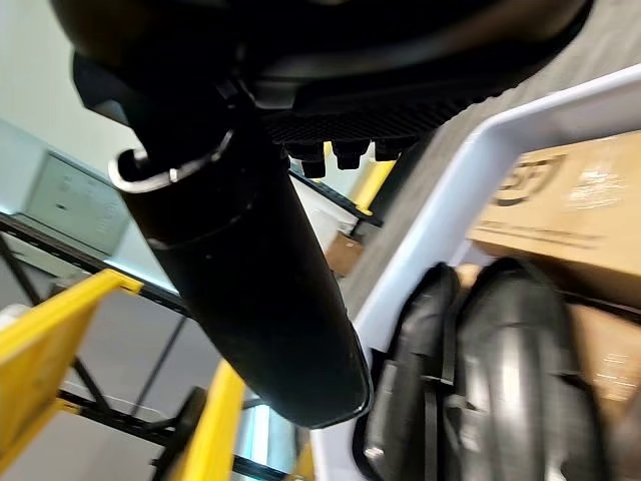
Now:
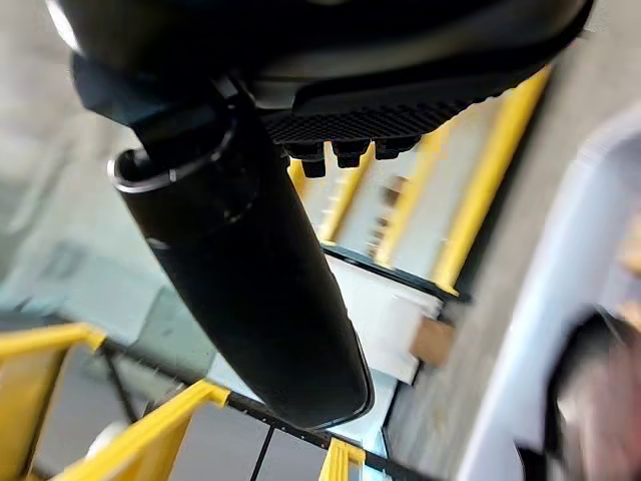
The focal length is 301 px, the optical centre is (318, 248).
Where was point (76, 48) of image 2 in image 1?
on the gripper
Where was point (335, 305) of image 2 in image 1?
on the gripper
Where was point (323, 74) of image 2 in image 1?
on the gripper
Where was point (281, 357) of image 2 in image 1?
on the gripper
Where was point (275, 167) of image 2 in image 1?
on the gripper
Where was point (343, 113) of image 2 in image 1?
on the gripper
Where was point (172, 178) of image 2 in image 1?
on the gripper
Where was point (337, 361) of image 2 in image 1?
on the gripper
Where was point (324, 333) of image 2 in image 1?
on the gripper
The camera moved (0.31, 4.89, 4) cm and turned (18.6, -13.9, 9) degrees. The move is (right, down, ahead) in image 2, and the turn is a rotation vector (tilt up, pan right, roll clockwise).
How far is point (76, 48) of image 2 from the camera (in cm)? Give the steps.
Same point in image 1: it moves with the camera, so can't triangulate
Depth ~ 4.3 cm
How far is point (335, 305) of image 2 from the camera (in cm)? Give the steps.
Same point in image 1: it moves with the camera, so can't triangulate
Depth ~ 7.0 cm
